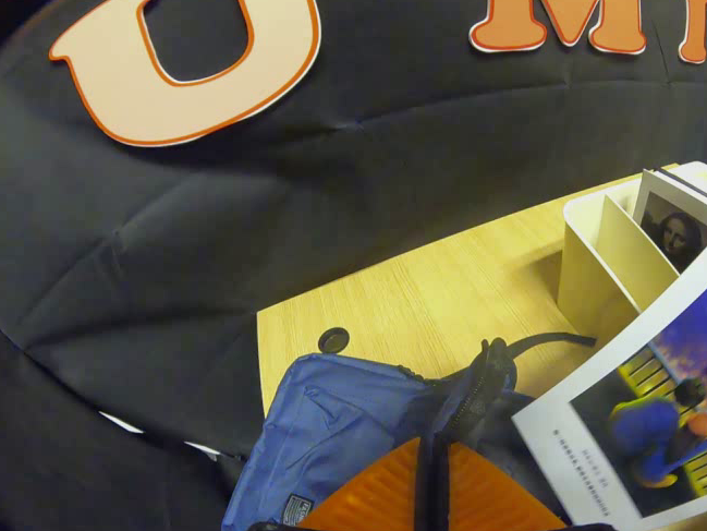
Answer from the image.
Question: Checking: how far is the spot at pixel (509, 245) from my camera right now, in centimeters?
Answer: 61.0 cm

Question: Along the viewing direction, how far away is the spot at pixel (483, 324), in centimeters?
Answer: 51.9 cm

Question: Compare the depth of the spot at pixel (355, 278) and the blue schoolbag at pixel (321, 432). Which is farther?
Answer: The spot at pixel (355, 278)

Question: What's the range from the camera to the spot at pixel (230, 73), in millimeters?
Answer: 322 mm

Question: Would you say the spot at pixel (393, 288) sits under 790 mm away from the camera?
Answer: Yes

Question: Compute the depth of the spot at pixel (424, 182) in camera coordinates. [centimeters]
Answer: 52.8 cm

